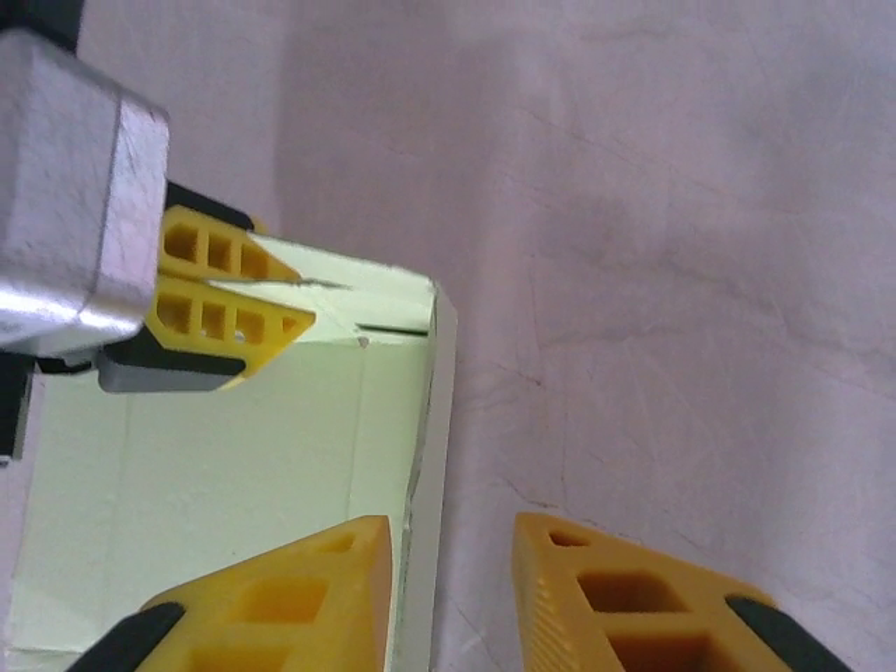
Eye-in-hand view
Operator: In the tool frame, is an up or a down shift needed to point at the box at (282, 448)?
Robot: down
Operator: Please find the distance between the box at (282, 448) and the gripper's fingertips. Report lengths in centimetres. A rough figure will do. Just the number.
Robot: 17
